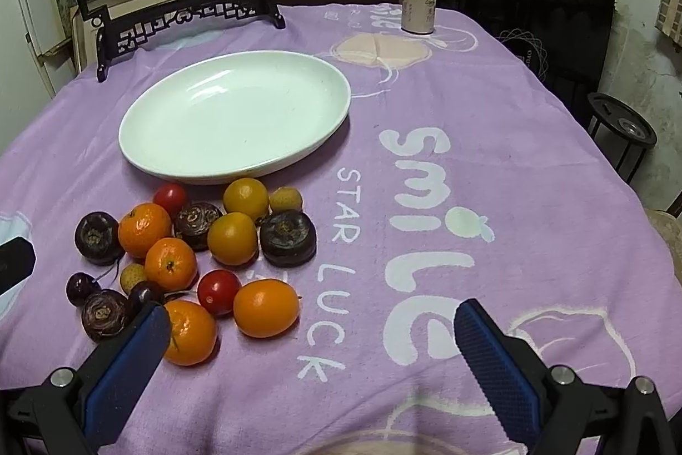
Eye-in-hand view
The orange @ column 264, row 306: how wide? The orange @ column 264, row 306 has a width of 3.9cm.
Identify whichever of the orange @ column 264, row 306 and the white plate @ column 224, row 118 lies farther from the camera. Measured from the camera, the farther of the orange @ column 264, row 306 and the white plate @ column 224, row 118 is the white plate.
